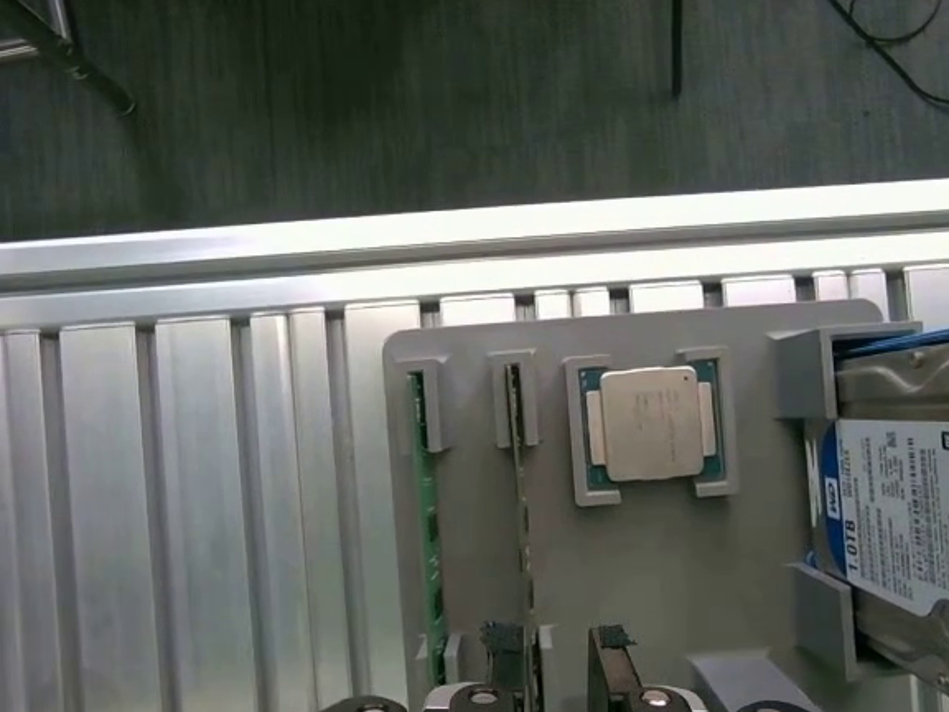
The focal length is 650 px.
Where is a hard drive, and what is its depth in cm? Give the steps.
Position in the image: (933, 465)
Endpoints: (930, 335), (930, 683)
Apparent size = 683 - 335 = 348 px
True size ≈ 10.4 cm
Distance = focal length × true size / apparent size = 650 × 10.4 / 348 = 19.4 cm
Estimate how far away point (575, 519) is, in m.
0.26
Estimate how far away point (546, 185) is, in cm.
113.3
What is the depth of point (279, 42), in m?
1.12
